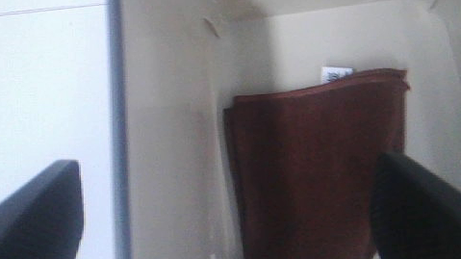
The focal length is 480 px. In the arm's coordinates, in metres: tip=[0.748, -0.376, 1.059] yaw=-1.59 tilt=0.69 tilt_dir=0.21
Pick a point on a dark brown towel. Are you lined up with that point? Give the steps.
Dark brown towel: at (306, 147)
Going straight down, the gripper lands at: (276, 209)
Gap right in the picture ≈ 0.026 m
Gap up in the picture ≈ 0.050 m
Picture right, in the arm's axes = (cos(yaw), sin(yaw)) = (cos(-1.59), sin(-1.59)) = (-0.019, -1.000)
Picture up, in the arm's axes = (-sin(yaw), cos(yaw)) = (1.000, -0.019)
Move = gap right × picture right + gap up × picture up = 0.026 × (-0.019, -1.000) + 0.050 × (1.000, -0.019) = (0.050, -0.027) m
New position = tip + move = (0.748, -0.376) + (0.050, -0.027) = (0.798, -0.403) m
Length of the move = √(0.050² + (-0.027)²) = 0.057 m
Lined up (within 0.02 m)? 0.057 ≥ 0.02, so no
